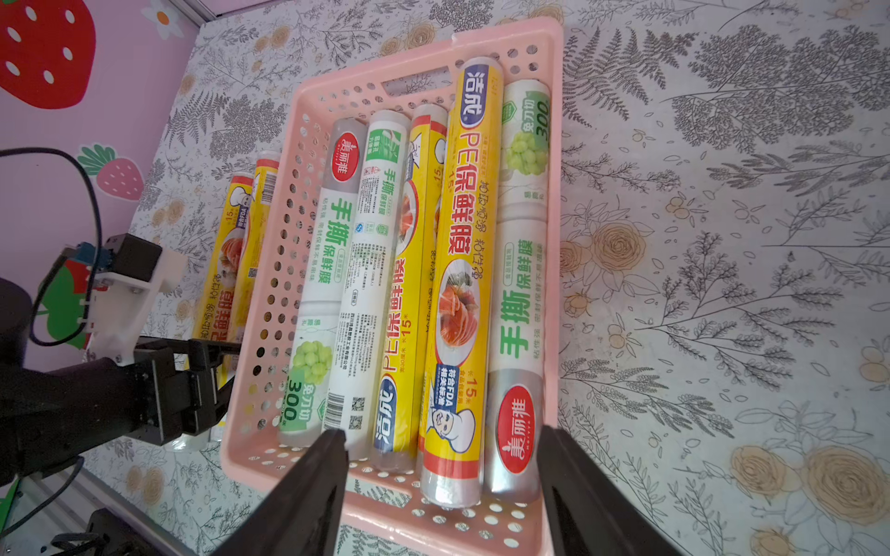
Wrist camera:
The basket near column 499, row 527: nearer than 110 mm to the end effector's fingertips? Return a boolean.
false
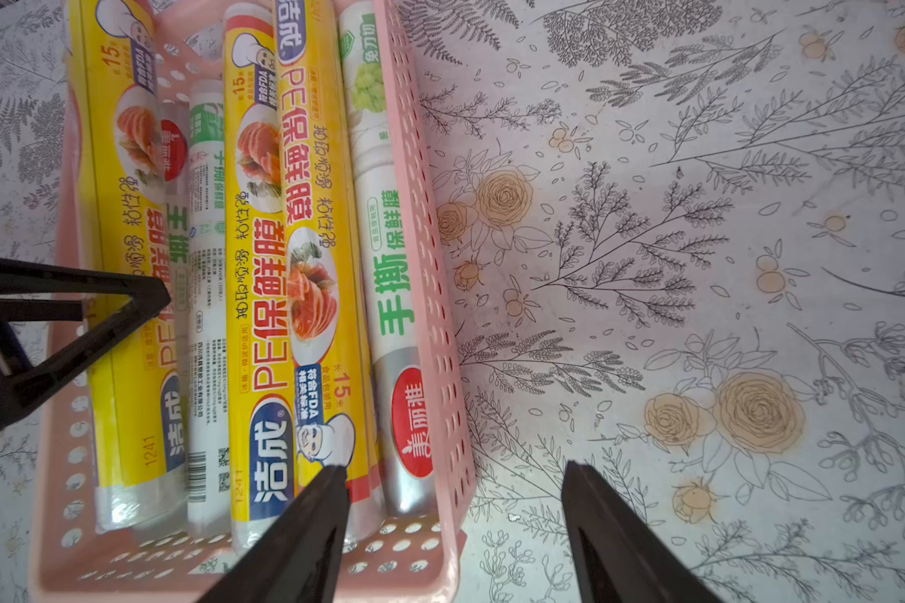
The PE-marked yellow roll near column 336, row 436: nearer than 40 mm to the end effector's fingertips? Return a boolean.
false
